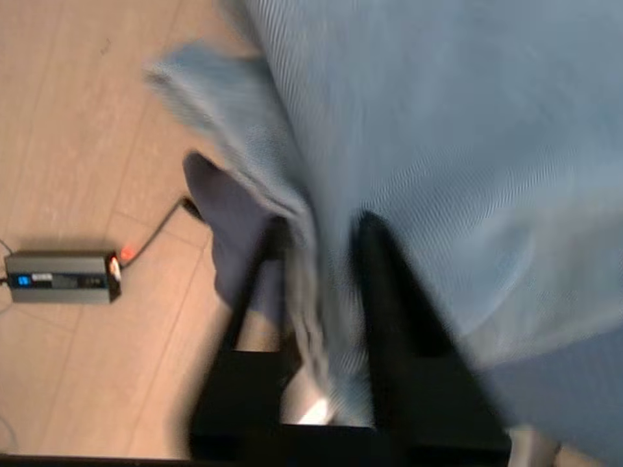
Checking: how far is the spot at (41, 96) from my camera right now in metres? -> 0.836 metres.
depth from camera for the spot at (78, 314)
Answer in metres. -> 0.921 metres.
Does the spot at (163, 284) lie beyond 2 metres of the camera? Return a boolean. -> False
